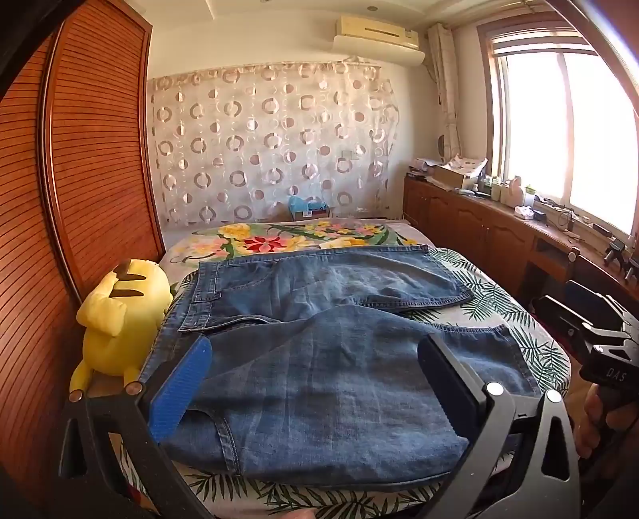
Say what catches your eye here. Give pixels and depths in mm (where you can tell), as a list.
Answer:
- cluttered wooden cabinet [499, 226]: 1159 mm
- bed [499, 303]: 379 mm
- yellow plush toy [120, 319]: 420 mm
- floral blanket [287, 236]: 1323 mm
- wooden wardrobe [79, 179]

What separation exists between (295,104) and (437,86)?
1435mm

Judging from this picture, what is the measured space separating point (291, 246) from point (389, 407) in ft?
3.404

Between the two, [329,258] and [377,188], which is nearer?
[329,258]

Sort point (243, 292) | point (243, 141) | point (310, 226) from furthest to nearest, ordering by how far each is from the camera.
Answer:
point (243, 141)
point (310, 226)
point (243, 292)

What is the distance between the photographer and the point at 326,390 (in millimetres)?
237

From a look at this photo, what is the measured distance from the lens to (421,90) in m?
1.734

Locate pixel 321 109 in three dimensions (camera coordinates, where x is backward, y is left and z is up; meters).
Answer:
(-1.745, -0.066, 1.318)

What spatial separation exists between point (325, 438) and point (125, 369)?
51.8 cm

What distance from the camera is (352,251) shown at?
0.539m

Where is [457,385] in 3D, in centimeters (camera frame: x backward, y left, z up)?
(-6.8, -5.0, -4.1)

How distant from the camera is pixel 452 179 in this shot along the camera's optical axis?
1.581 meters

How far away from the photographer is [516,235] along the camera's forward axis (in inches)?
40.40

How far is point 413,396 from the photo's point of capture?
0.233m

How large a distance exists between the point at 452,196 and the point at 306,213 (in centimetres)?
115.9

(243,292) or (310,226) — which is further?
(310,226)

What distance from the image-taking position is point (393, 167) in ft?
6.769

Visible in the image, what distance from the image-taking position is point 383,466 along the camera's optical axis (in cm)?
15.9
